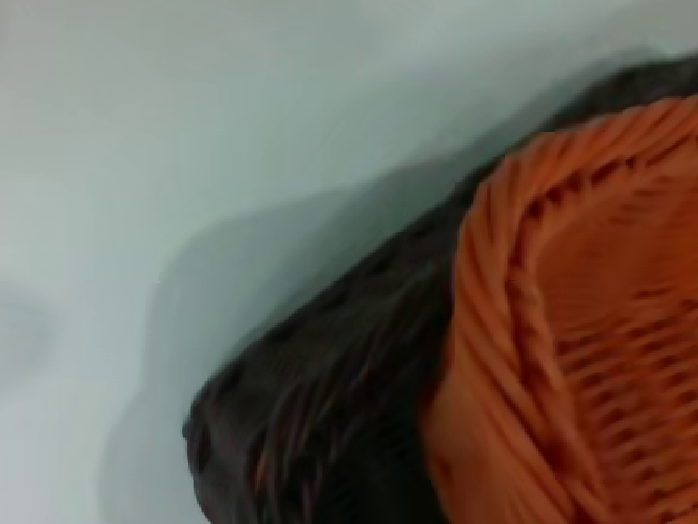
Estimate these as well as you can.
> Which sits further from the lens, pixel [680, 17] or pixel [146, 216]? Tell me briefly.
For pixel [146, 216] versus pixel [680, 17], the deeper object is pixel [680, 17].
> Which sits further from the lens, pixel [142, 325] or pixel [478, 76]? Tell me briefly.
For pixel [478, 76] versus pixel [142, 325], the deeper object is pixel [478, 76].
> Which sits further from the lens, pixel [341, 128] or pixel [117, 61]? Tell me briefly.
For pixel [117, 61] versus pixel [341, 128], the deeper object is pixel [341, 128].
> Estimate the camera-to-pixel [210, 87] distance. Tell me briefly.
In this image, the depth of pixel [210, 87] is roughly 27.2 centimetres.
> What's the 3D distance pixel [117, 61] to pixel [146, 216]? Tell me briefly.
distance from pixel [117, 61] to pixel [146, 216] is roughly 4.3 centimetres
